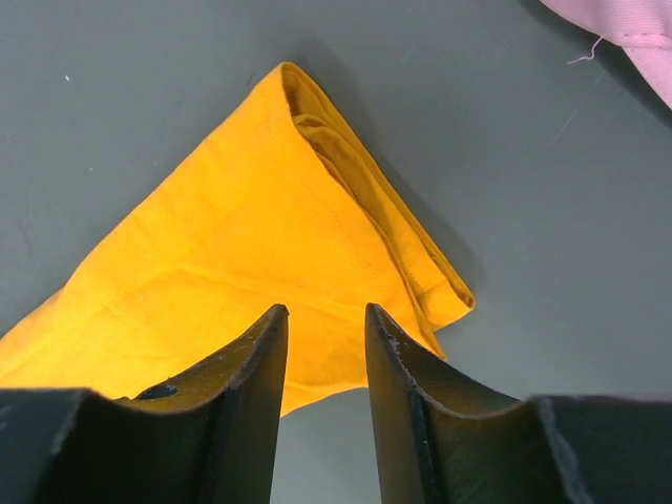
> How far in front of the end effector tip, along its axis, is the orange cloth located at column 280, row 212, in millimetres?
About 73 mm along the axis.
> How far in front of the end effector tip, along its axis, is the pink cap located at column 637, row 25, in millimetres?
About 54 mm along the axis.
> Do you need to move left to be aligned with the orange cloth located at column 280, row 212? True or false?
True.
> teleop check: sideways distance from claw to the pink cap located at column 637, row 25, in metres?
Roughly 0.097 m to the right.
